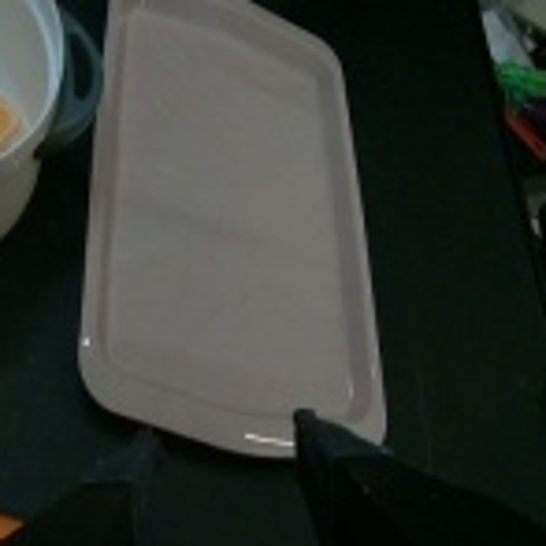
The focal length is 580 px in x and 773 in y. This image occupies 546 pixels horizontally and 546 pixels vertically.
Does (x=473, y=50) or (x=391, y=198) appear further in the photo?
(x=473, y=50)

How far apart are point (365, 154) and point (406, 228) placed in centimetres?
4.4

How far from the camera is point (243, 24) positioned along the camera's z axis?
0.366m

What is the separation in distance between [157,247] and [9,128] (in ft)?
0.250

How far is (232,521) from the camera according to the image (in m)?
0.238

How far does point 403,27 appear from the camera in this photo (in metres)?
0.452

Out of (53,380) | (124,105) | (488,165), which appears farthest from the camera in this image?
(488,165)

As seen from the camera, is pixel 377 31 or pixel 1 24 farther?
pixel 377 31

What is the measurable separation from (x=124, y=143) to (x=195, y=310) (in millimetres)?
76

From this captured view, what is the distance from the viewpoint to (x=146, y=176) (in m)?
0.292

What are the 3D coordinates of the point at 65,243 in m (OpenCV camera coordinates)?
(-0.094, -0.010, 0.257)

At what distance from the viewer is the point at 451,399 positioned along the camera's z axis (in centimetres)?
32.3

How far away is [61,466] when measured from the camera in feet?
0.707

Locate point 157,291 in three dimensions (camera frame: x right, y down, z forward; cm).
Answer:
(-5.3, 0.7, 26.7)

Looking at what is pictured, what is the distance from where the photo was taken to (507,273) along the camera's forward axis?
38.9 cm

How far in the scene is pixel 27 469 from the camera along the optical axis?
0.687ft

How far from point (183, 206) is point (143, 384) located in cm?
8.2

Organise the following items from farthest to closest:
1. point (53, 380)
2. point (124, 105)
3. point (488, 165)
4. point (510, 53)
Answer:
point (510, 53)
point (488, 165)
point (124, 105)
point (53, 380)

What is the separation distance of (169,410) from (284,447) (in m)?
0.053

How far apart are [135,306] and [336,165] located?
0.146 m

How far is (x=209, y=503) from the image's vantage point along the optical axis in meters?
0.237

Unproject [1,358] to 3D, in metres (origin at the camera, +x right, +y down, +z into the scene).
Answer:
(-0.108, 0.025, 0.222)
